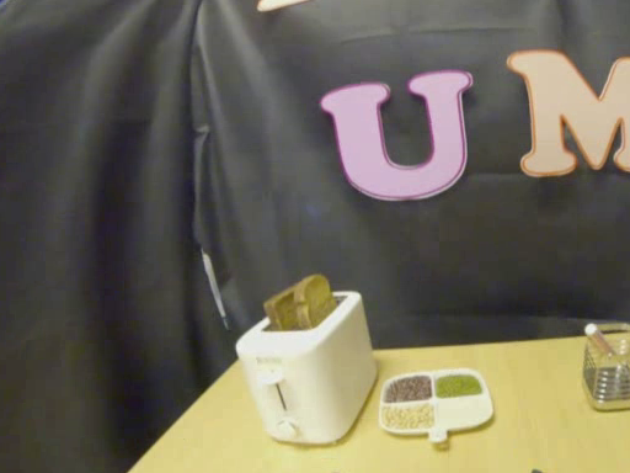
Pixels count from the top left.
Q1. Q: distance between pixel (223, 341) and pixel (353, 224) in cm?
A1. 40.2 cm

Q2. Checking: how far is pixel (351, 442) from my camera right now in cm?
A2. 43.3 cm

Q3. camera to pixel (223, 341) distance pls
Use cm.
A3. 85.7 cm

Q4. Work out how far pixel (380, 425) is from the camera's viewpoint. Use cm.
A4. 45.6 cm

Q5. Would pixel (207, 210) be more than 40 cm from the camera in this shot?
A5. yes

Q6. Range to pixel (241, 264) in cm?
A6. 87.8 cm

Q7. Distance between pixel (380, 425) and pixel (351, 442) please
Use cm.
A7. 5.0 cm

